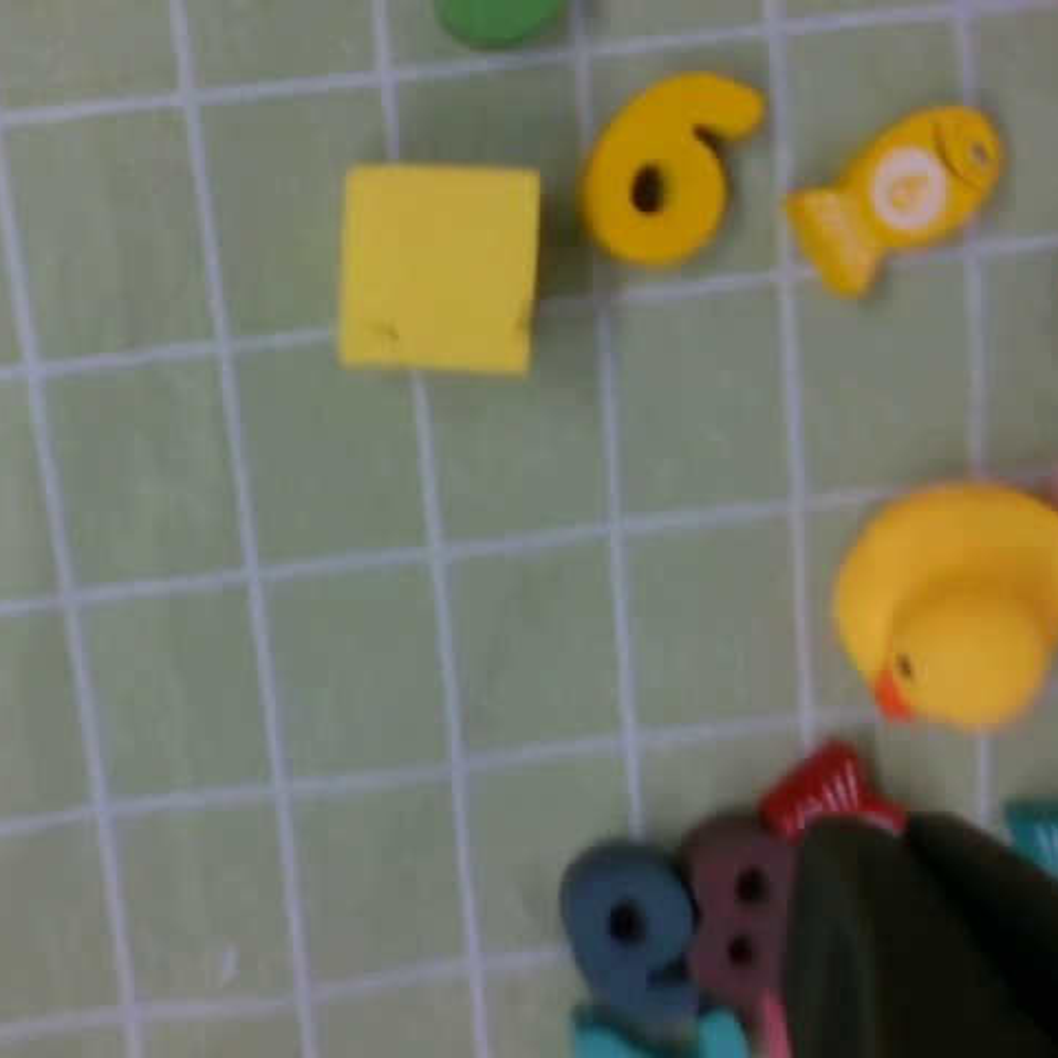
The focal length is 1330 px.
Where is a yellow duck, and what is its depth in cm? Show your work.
Pixel: (959, 607)
Endpoints: (951, 486), (951, 724)
Span in the image = 724 - 486 = 238 px
Real span ≈ 5.1 cm
Distance = focal length × real span / span in the image = 1330 × 5.1 / 238 = 28.5 cm
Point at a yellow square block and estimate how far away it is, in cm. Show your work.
Pixel: (437, 265)
Endpoints: (433, 368), (443, 165)
Span in the image = √((443 - 433)² + (368 - 165)²) = 203 px
Real span ≈ 3.8 cm
Distance = focal length × real span / span in the image = 1330 × 3.8 / 203 = 24.9 cm
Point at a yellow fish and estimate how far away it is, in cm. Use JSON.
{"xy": [898, 195], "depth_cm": 27.3}
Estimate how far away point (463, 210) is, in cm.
25.4
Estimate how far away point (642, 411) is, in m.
0.287
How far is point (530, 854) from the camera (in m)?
0.308
